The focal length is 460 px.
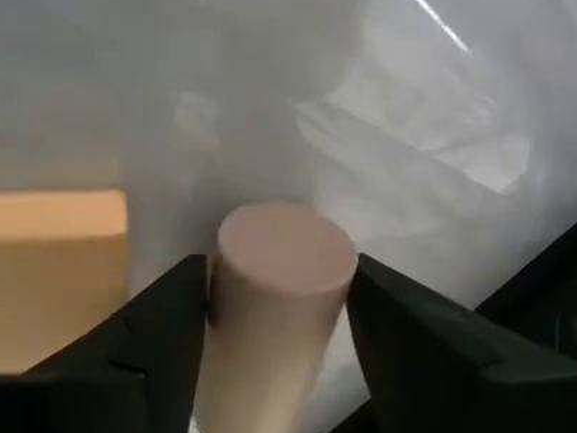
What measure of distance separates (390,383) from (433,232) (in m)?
0.058

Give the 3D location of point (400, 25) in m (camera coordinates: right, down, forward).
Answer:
(0.023, -0.039, 0.097)

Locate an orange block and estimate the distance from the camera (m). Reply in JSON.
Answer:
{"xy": [44, 273], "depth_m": 0.092}

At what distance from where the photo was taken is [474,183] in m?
0.128

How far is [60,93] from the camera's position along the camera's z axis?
0.087 metres

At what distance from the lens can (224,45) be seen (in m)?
0.090

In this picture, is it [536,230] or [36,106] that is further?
[536,230]

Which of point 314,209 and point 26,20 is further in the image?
point 314,209

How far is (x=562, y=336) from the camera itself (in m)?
0.159

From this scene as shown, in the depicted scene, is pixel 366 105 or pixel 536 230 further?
pixel 536 230

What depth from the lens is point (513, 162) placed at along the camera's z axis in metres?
0.127

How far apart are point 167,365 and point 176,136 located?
50 mm

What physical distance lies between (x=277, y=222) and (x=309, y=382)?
37 mm

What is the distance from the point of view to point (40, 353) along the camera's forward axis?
0.100 m

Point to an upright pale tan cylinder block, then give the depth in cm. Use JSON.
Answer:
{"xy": [267, 302], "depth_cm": 8.9}

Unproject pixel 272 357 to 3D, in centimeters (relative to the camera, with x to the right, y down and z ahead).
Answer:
(-0.4, 2.9, 9.7)

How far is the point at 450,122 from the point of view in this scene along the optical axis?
0.375 ft

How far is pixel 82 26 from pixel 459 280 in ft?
0.415

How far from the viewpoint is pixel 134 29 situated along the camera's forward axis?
0.274 ft
